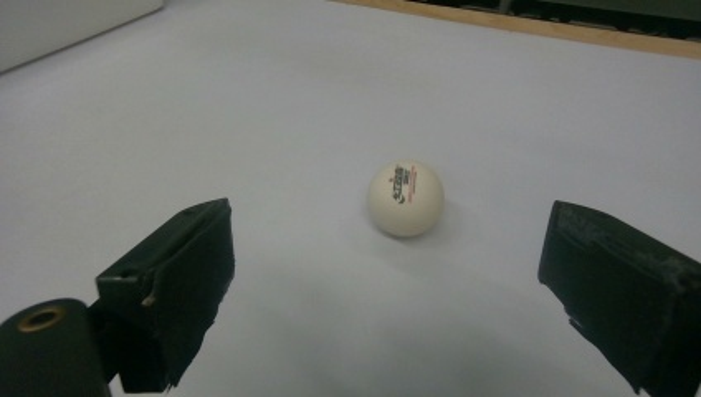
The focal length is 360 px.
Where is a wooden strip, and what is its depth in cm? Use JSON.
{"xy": [665, 45], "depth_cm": 37.4}
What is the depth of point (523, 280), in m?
0.18
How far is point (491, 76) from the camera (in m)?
0.32
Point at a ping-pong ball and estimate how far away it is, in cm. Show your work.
Position in the image: (405, 194)
Opposite edges: (367, 198), (443, 198)
Apparent size = 443 - 367 = 76 px
True size ≈ 3.8 cm
Distance from the camera = focal length · true size / apparent size = 360 · 3.8 / 76 = 18.0 cm
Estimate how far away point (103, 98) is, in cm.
31.7
